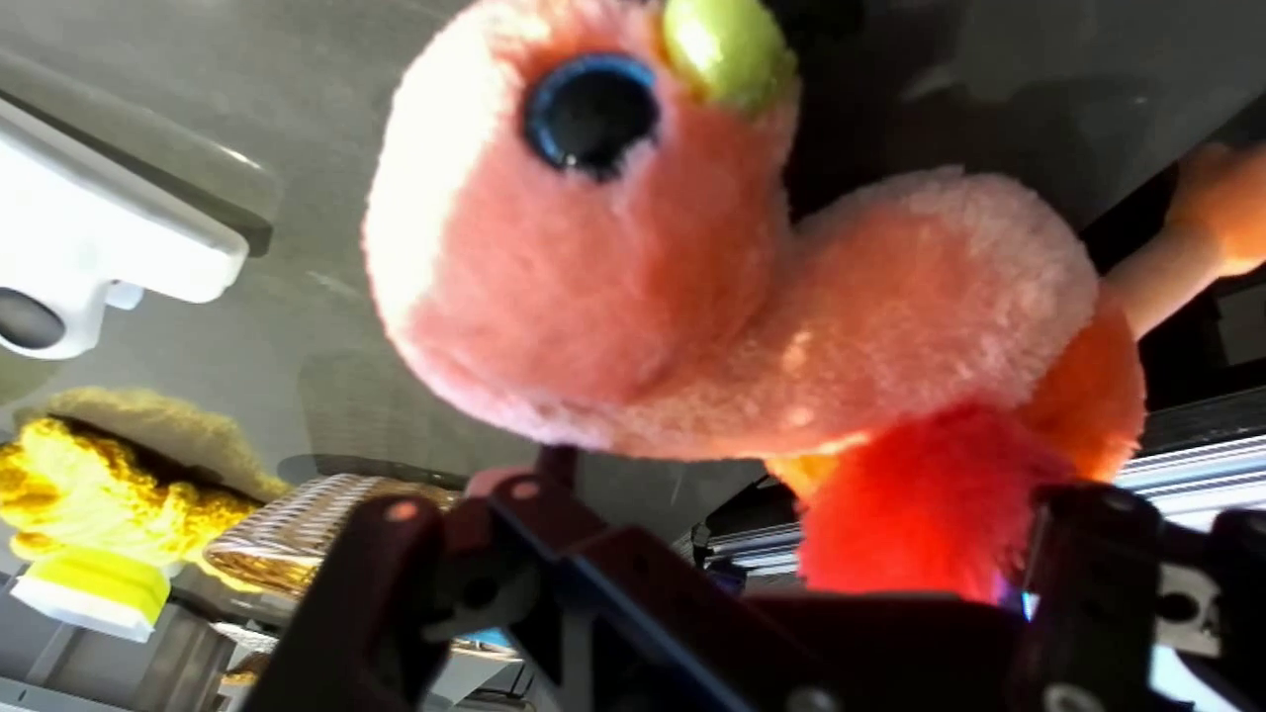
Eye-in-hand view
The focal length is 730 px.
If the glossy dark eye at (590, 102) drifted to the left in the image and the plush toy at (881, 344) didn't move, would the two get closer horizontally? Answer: no
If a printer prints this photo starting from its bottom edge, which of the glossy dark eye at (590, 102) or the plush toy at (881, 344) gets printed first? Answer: the plush toy
